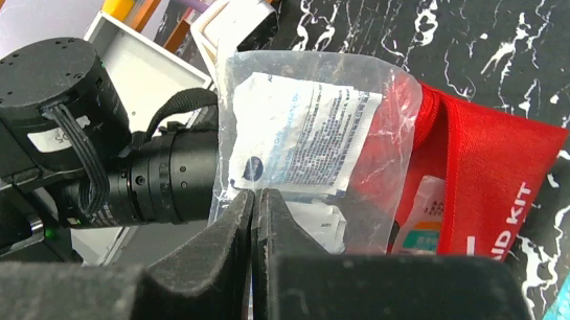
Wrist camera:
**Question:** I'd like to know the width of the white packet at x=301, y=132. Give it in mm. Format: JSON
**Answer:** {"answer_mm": 47}

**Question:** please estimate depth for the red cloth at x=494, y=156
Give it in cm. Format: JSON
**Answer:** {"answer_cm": 23.5}

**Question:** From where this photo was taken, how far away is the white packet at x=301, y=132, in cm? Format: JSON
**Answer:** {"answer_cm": 14.7}

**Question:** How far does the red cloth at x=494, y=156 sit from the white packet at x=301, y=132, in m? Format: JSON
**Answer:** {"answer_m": 0.146}

